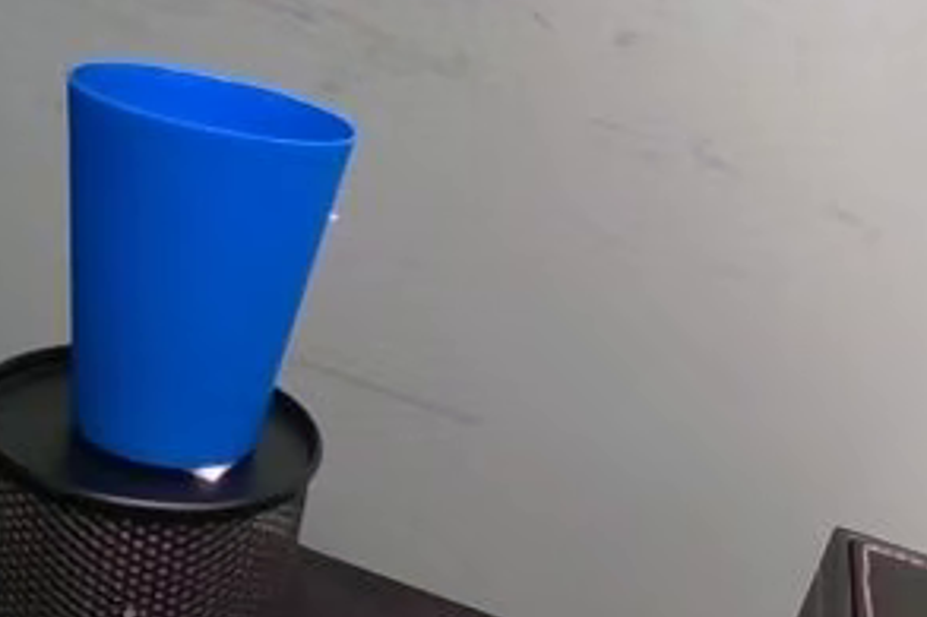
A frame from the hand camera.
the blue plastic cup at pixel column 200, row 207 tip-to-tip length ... 9.4 cm.
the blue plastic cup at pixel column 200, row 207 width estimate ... 5.1 cm.
